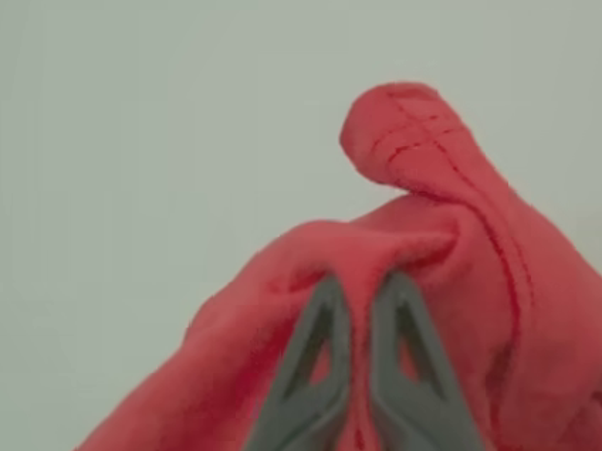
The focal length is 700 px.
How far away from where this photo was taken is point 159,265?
0.400 metres

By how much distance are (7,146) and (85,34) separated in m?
0.079

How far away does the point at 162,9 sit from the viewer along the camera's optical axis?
379 mm

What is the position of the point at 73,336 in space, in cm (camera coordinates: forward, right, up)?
(41.6, -13.4, -6.6)

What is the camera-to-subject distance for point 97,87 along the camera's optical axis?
1.282 feet

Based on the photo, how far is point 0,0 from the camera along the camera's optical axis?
0.395m

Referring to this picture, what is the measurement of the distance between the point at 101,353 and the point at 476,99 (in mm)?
259

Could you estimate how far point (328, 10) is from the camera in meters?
0.364

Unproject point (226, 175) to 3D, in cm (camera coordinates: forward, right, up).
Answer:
(38.6, -4.1, 2.8)

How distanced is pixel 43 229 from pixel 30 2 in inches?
5.01

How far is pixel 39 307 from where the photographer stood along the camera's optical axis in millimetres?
417

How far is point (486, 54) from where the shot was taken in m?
0.353

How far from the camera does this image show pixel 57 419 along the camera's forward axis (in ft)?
1.401

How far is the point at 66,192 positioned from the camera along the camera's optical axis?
40.3 cm

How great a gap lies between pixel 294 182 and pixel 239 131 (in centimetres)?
4.1

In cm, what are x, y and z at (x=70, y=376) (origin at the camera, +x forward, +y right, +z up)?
(42.1, -13.7, -9.0)
